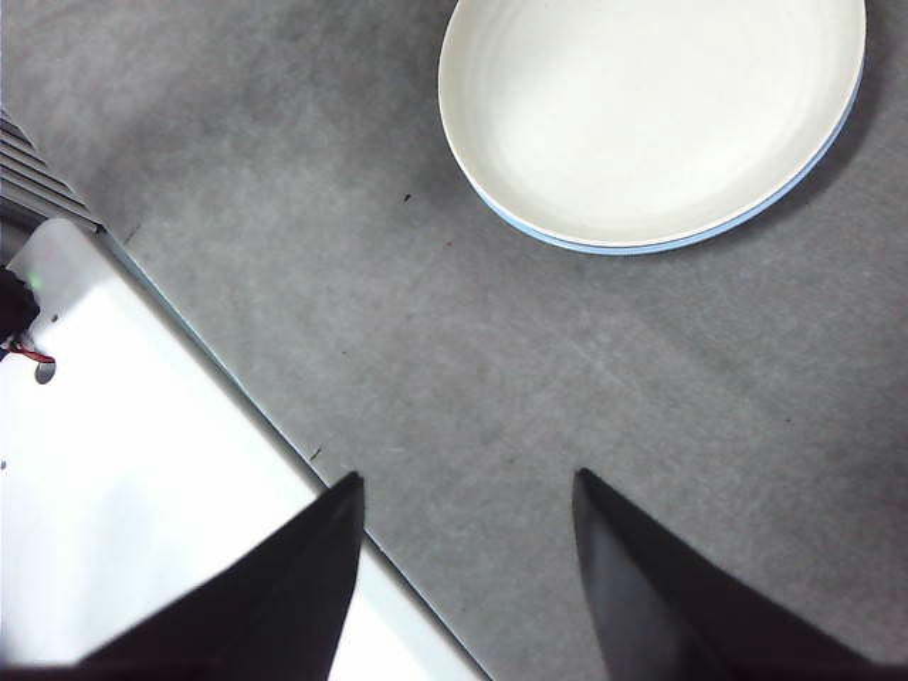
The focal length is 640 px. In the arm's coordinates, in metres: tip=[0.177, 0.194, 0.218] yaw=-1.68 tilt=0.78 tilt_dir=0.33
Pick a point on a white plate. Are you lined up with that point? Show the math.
White plate: at (646, 115)
Spot straight below the gripper: (626, 527)
Gap right in the image ~ 0.027 m
Gap up in the image ~ 0.203 m
Image right, in the arm's axes = (cos(yaw), sin(yaw)) = (cos(-1.68), sin(-1.68)) = (-0.109, -0.994)
Image up, in the arm's axes = (-sin(yaw), cos(yaw)) = (0.994, -0.109)
Move = gap right * image right + gap up * image up = 0.027 * (-0.109, -0.994) + 0.203 * (0.994, -0.109) = (0.199, -0.049) m
Target = tip + move = (0.177, 0.194) + (0.199, -0.049) = (0.376, 0.145) m
Length of the move = sqrt(0.199**2 + (-0.049)**2) = 0.205 m
Lined up (within 0.02 m)? 0.205 >= 0.02, so no
